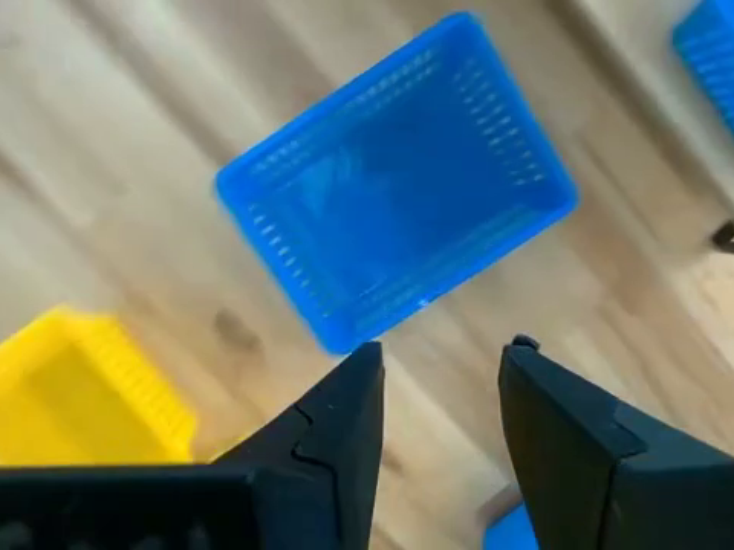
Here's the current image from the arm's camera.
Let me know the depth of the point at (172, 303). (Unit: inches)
12 in
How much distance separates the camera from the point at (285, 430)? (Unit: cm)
7 cm
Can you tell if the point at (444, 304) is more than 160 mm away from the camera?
yes
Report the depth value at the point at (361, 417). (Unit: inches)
3 in
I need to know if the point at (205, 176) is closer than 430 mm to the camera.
yes
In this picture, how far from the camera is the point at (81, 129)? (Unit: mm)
301 mm
